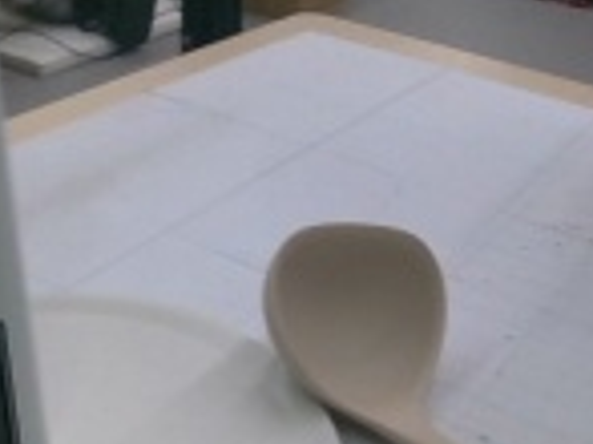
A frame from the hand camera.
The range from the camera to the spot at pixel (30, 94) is 87.8 in.
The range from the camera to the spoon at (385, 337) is 13.1 in.
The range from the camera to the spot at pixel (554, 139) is 22.9 in.
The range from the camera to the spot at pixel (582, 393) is 13.7 in.
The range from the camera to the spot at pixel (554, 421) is 13.1 in.
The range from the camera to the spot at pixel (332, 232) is 12.6 in.
